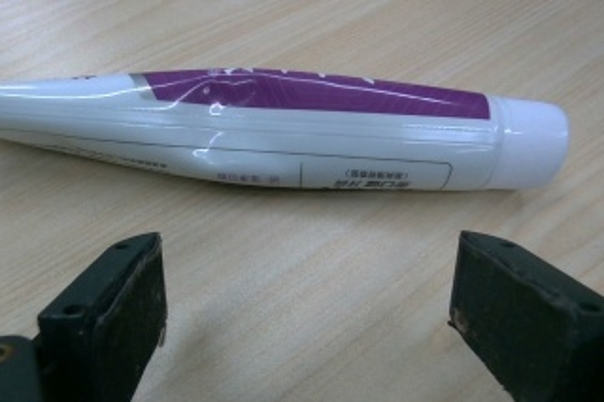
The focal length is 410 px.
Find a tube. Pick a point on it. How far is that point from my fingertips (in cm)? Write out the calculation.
Where the fingertips would meet: pixel (312, 253), depth: about 11.4 cm
Tube: pixel (270, 127), depth: about 12.4 cm
Forward = object depth - fingertip depth = 12.4 - 11.4 = 1.0 cm
Right of the fingertips: about -1.2 cm
Down from the fingertips: about -3.8 cm
Total distance = sqrt(forward^2 + right^2 + down^2) = sqrt(1.0^2 + (-1.2)^2 + (-3.8)^2) = 4.1 cm
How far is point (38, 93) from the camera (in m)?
0.121
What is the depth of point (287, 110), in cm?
12.4
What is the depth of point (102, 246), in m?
0.134
